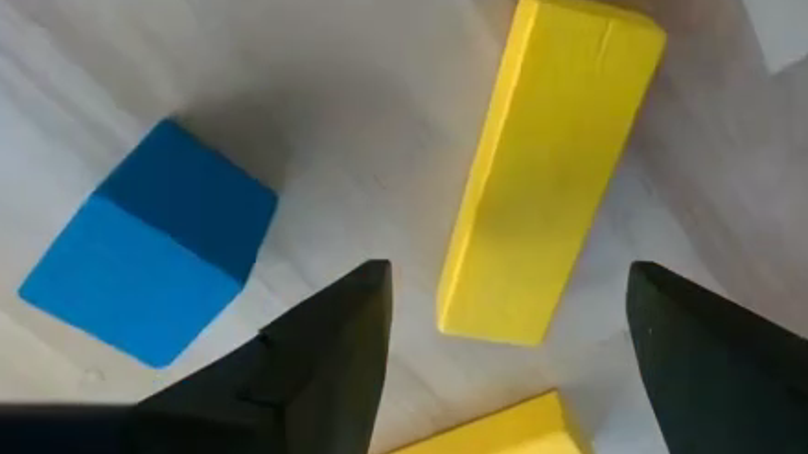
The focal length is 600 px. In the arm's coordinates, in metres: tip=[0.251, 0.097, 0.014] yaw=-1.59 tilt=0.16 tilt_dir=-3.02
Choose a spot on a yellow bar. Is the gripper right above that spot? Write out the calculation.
Yellow bar: at (549, 158)
Spot straight below the gripper: (515, 257)
Error right in the image ~ 0.006 m
Error up in the image ~ 0.022 m
Image right, in the arm's axes = (cos(yaw), sin(yaw)) = (cos(-1.59), sin(-1.59)) = (-0.019, -1.000)
Image up, in the arm's axes = (-sin(yaw), cos(yaw)) = (1.000, -0.019)
Move = error right * image right + error up * image up = 0.006 * (-0.019, -1.000) + 0.022 * (1.000, -0.019) = (0.022, -0.006) m
New position = tip + move = (0.251, 0.097) + (0.022, -0.006) = (0.273, 0.091) m
Length of the move = sqrt(0.022**2 + (-0.006)**2) = 0.023 m
Lined up (within 0.02 m)? 0.023 >= 0.02, so no
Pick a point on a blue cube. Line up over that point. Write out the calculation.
Blue cube: at (150, 265)
Spot straight below the gripper: (515, 257)
Error right in the image ~ -0.064 m
Error up in the image ~ 0.009 m
Image right, in the arm's axes = (cos(yaw), sin(yaw)) = (cos(-1.59), sin(-1.59)) = (-0.019, -1.000)
Image up, in the arm's axes = (-sin(yaw), cos(yaw)) = (1.000, -0.019)
Move = error right * image right + error up * image up = -0.064 * (-0.019, -1.000) + 0.009 * (1.000, -0.019) = (0.010, 0.064) m
New position = tip + move = (0.251, 0.097) + (0.010, 0.064) = (0.261, 0.161) m
Length of the move = sqrt(0.010**2 + 0.064**2) = 0.065 m
Lined up to begin with (within 0.02 m)? 0.065 >= 0.02, so no
